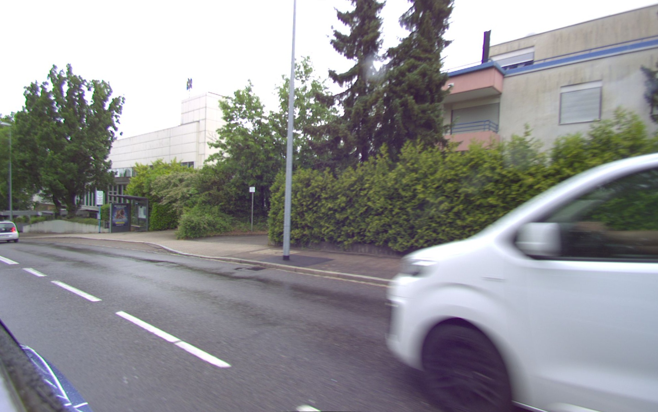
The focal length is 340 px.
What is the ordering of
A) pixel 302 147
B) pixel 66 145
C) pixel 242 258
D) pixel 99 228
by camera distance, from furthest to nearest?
pixel 66 145, pixel 99 228, pixel 302 147, pixel 242 258

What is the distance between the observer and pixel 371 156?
454 inches

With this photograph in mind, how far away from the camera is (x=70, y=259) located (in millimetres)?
12475

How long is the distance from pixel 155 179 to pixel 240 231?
9.87 metres

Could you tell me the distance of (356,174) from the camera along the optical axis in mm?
12571

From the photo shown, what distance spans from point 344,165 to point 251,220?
10.6 metres

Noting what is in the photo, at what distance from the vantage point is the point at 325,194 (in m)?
12.2

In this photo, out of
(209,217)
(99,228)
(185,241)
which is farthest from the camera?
(99,228)

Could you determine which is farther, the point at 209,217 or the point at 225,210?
the point at 225,210

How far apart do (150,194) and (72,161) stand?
17279 millimetres

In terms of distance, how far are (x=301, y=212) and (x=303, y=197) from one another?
521 mm

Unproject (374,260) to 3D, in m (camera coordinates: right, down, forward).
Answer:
(1.46, 1.56, 9.91)

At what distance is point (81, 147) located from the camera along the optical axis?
3157 centimetres

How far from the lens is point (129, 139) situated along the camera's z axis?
50.5 metres

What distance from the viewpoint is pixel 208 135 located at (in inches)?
1499

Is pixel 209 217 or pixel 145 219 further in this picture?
pixel 145 219

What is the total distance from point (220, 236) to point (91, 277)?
1122 cm

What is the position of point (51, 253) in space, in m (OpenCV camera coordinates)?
(-11.91, 2.06, 14.96)

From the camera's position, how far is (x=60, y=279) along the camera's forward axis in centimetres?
814

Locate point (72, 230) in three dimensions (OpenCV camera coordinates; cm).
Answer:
(-2419, 240, 3292)

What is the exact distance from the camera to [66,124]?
32674 mm

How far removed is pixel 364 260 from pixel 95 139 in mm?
33372
